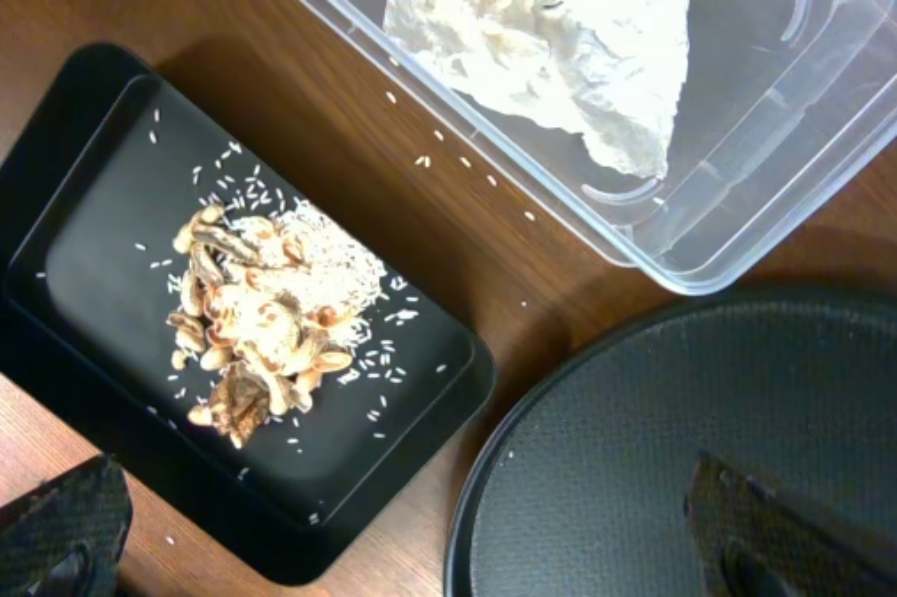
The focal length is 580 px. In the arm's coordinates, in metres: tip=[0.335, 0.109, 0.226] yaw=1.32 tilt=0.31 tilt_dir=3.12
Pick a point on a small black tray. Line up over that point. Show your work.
Small black tray: pixel (50, 296)
Where the gripper would land: (443, 274)
Error right in the image: about -0.238 m
Error up in the image: about -0.018 m
Image right, in the arm's axes = (cos(yaw), sin(yaw)) = (cos(1.32), sin(1.32)) = (0.248, 0.969)
Image up, in the arm's axes = (-sin(yaw), cos(yaw)) = (-0.969, 0.248)
Move = error right * image right + error up * image up = -0.238 * (0.248, 0.969) + (-0.018) * (-0.969, 0.248) = (-0.042, -0.235) m
Goal = tip + move = (0.335, 0.109) + (-0.042, -0.235) = (0.293, -0.126) m
Distance to move = sqrt((-0.042)^2 + (-0.235)^2) = 0.239 m
Lined up to begin with (within 0.02 m)? 0.239 >= 0.02, so no
